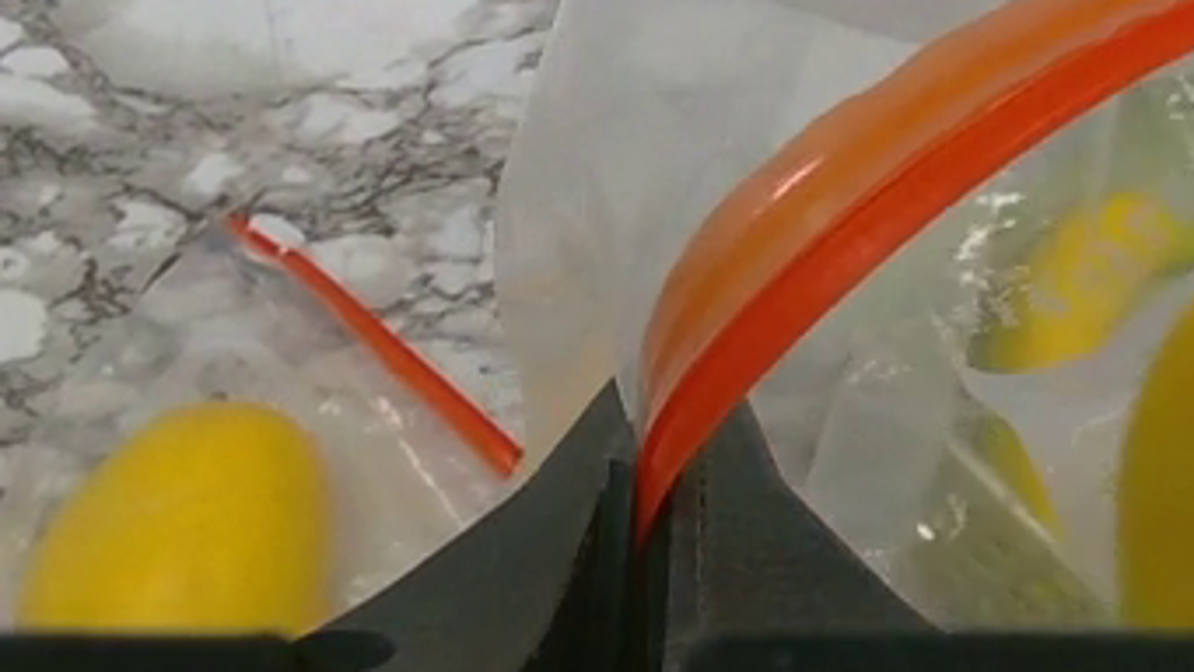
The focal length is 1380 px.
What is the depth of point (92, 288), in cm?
37.1
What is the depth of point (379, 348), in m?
0.371
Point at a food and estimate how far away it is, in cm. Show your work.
Pixel: (197, 530)
Edges: (57, 518), (327, 518)
Size in pixels = 327 − 57 = 270 px
Real size ≈ 5.8 cm
Depth = focal length × real size / size in pixels = 1380 × 5.8 / 270 = 29.6 cm
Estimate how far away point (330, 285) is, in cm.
37.7
